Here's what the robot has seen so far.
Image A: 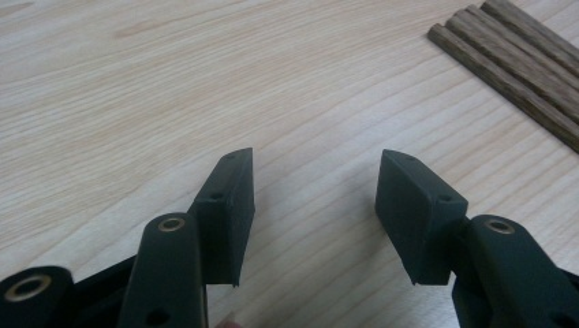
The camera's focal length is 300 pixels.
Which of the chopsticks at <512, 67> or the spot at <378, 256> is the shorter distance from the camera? The spot at <378, 256> is closer to the camera.
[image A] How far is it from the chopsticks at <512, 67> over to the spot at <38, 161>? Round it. Straight line: 21 centimeters.
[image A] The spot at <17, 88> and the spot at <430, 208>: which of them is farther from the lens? It's the spot at <17, 88>.
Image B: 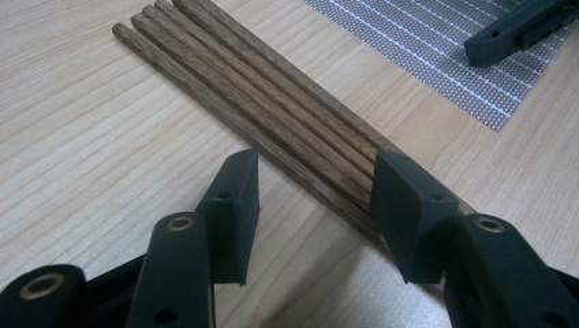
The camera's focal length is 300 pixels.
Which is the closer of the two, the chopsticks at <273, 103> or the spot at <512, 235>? That would be the spot at <512, 235>.
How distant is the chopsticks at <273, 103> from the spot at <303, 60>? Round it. It's about 3 centimeters.
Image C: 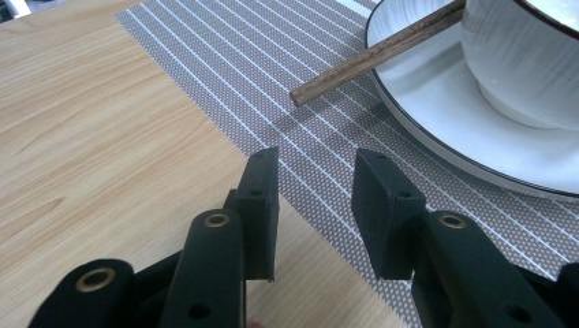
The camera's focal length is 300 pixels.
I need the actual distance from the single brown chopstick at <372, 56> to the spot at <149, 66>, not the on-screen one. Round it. I'd say 15 centimeters.
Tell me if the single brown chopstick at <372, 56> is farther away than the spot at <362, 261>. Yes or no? yes
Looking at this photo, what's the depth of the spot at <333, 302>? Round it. Approximately 13 centimeters.
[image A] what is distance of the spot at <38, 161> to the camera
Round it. About 12 centimeters.
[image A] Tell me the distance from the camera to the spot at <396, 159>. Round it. Its depth is about 9 centimeters.
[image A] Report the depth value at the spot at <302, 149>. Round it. Roughly 12 centimeters from the viewpoint.
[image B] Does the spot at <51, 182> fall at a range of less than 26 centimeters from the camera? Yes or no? yes
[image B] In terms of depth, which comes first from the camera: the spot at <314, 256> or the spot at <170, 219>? Going with the spot at <170, 219>.
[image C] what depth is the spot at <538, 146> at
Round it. The spot at <538, 146> sits about 16 centimeters away.
